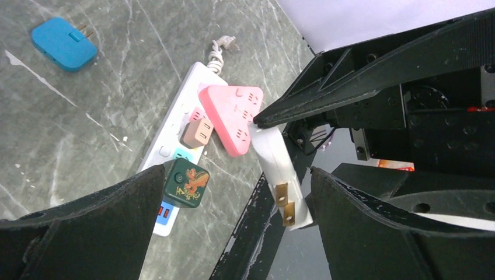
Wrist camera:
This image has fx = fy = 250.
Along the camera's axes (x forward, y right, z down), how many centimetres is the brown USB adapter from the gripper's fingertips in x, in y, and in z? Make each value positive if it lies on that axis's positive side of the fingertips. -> (23.2, -6.9, -2.8)
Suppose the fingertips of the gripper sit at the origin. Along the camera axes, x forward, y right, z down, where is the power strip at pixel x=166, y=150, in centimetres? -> (24.4, -12.0, -0.4)
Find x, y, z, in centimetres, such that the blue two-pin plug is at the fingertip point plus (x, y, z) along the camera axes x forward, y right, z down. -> (19.2, -24.9, -15.4)
